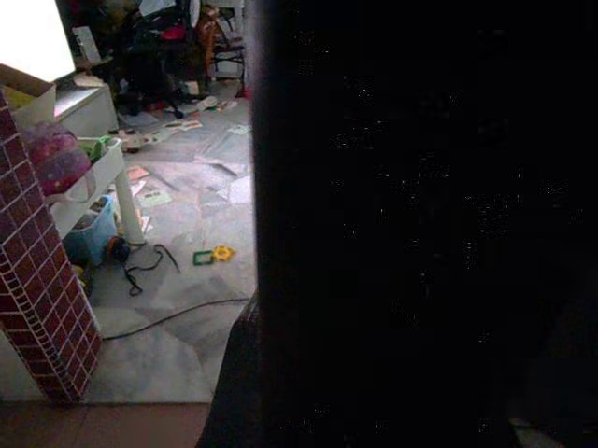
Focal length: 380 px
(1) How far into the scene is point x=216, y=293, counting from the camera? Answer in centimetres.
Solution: 122.8 centimetres
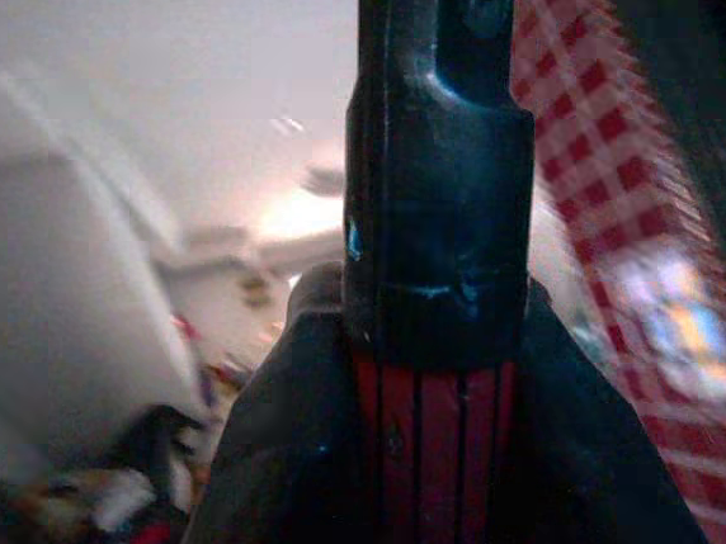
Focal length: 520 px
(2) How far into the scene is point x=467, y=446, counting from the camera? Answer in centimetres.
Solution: 6.1 centimetres
